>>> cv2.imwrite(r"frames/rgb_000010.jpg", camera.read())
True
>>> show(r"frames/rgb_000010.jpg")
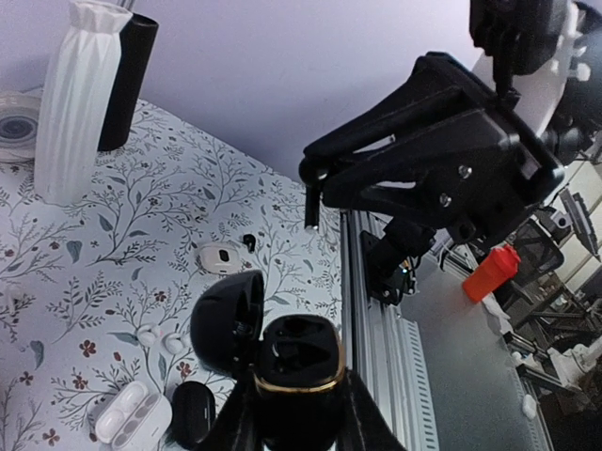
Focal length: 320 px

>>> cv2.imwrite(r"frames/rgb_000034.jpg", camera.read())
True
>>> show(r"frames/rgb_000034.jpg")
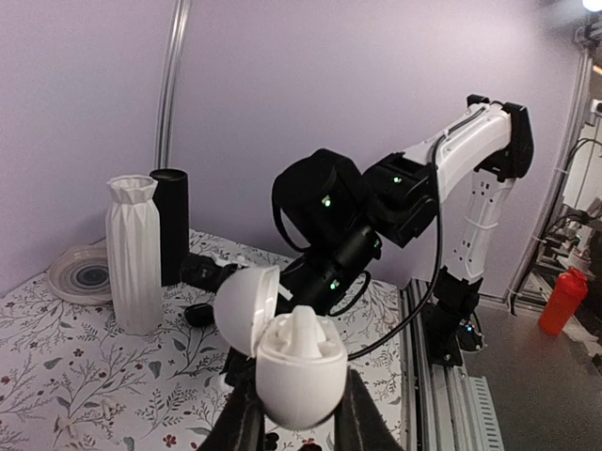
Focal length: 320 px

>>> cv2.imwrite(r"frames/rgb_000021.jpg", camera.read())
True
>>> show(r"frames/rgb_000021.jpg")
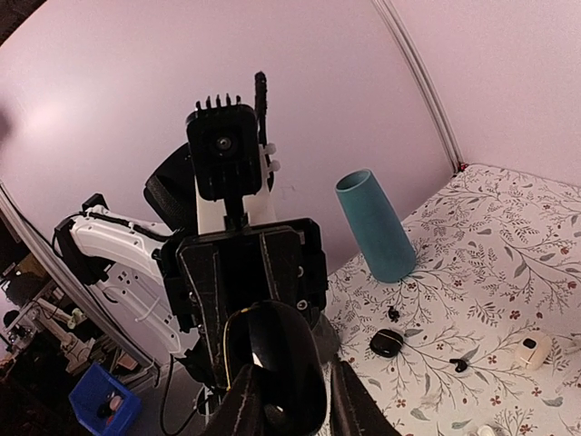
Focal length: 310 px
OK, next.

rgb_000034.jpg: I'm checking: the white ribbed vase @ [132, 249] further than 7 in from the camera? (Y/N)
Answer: Y
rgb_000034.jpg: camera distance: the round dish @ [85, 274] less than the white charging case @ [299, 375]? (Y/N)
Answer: N
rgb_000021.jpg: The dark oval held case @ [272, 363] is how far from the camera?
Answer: The depth is 3.4 in.
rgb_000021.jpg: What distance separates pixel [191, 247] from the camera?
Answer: 6.5 in from the camera.
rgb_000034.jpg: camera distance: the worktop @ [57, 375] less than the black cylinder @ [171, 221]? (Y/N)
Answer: Y
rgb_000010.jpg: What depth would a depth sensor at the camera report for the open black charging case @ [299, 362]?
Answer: About 3.1 in from the camera.
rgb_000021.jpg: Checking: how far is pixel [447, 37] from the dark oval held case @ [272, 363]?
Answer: Close to 28.6 in.
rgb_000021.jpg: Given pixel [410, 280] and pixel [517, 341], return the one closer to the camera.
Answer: Going with pixel [517, 341].
